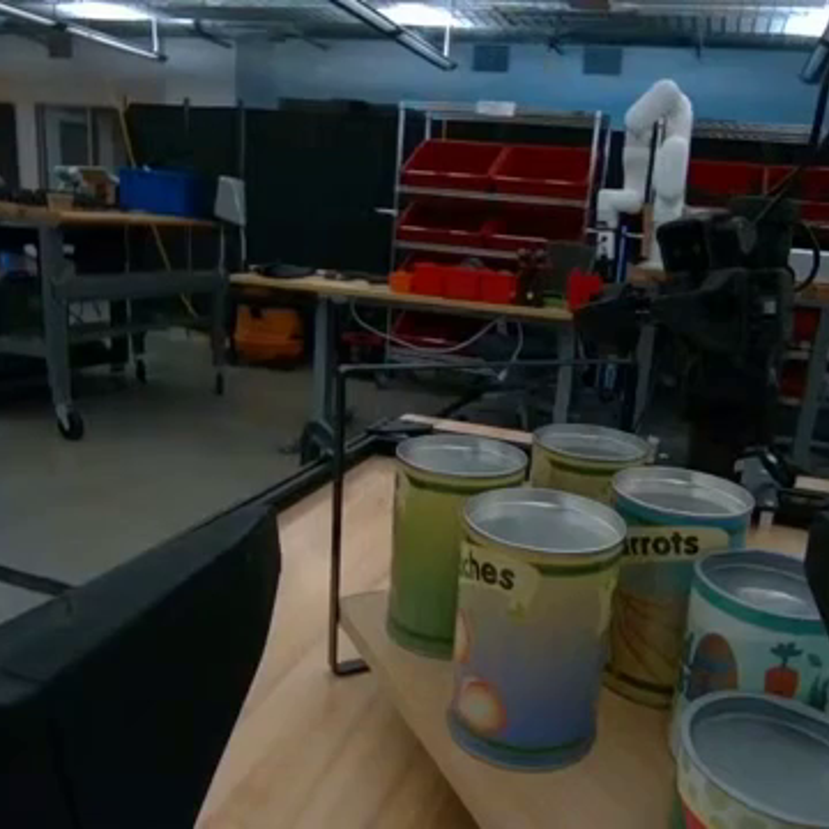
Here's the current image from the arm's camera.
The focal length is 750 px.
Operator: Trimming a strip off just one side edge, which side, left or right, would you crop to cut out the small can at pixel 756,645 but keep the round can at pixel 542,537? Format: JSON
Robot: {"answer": "right"}
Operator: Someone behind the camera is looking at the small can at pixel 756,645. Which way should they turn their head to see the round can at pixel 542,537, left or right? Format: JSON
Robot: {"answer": "left"}
